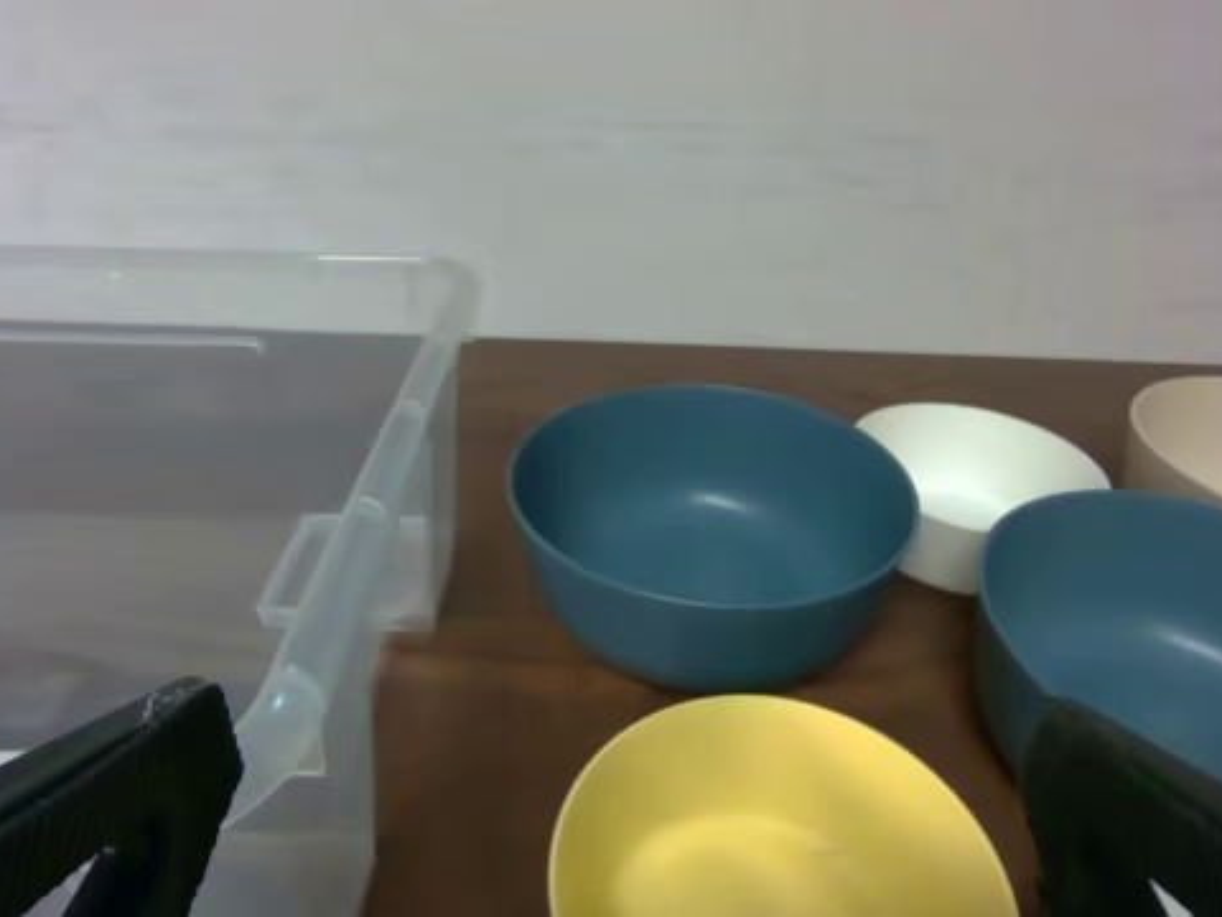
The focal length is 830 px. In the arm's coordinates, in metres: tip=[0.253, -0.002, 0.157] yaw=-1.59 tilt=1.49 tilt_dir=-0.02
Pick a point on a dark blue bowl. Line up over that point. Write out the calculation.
Dark blue bowl: at (716, 510)
Going straight down, the gripper lands: below the picture
Error right in the picture ≈ 0.047 m
Error up in the picture ≈ 0.277 m
Picture right, in the arm's axes = (cos(yaw), sin(yaw)) = (cos(-1.59), sin(-1.59)) = (-0.019, -1.000)
Picture up, in the arm's axes = (-sin(yaw), cos(yaw)) = (1.000, -0.019)
Move = error right × picture right + error up × picture up = 0.047 × (-0.019, -1.000) + 0.277 × (1.000, -0.019) = (0.276, -0.052) m
Goal = tip + move = (0.253, -0.002) + (0.276, -0.052) = (0.529, -0.054) m
Distance to move = √(0.276² + (-0.052)²) = 0.281 m
Lined up already (within 0.02 m)? 0.281 ≥ 0.02, so no
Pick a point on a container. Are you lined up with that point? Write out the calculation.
Container: at (133, 431)
Going straight down, the gripper lands: below the picture
Error right in the picture ≈ -0.226 m
Error up in the picture ≈ 0.271 m
Picture right, in the arm's axes = (cos(yaw), sin(yaw)) = (cos(-1.59), sin(-1.59)) = (-0.019, -1.000)
Picture up, in the arm's axes = (-sin(yaw), cos(yaw)) = (1.000, -0.019)
Move = error right × picture right + error up × picture up = -0.226 × (-0.019, -1.000) + 0.271 × (1.000, -0.019) = (0.275, 0.221) m
Goal = tip + move = (0.253, -0.002) + (0.275, 0.221) = (0.528, 0.219) m
Distance to move = √(0.275² + 0.221²) = 0.353 m
Lined up (within 0.02 m)? 0.353 ≥ 0.02, so no
